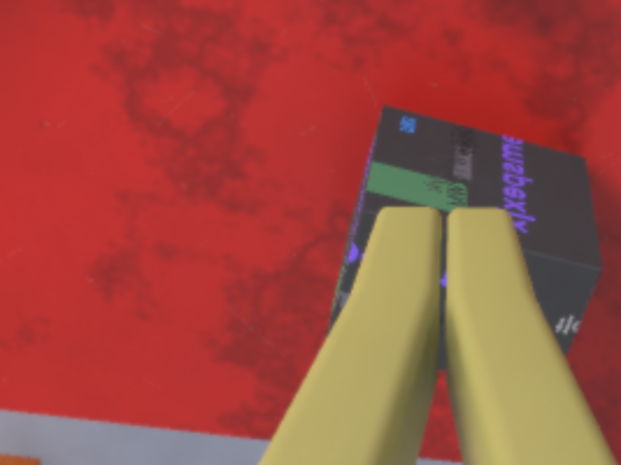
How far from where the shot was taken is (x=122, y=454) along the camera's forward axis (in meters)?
1.796

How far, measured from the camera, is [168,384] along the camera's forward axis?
0.580 metres

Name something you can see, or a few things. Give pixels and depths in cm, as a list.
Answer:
- box [484,180]: 43.9 cm

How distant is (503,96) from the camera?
46.5 cm

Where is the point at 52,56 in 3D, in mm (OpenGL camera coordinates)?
(-110, 76, -487)

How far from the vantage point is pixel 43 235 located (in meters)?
0.540

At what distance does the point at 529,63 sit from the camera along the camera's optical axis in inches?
17.91

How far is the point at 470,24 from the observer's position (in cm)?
44.9

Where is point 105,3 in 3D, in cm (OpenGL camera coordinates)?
(-8.5, 9.6, -46.9)

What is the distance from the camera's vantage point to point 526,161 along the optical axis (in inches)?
18.09

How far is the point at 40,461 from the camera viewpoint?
1826 mm
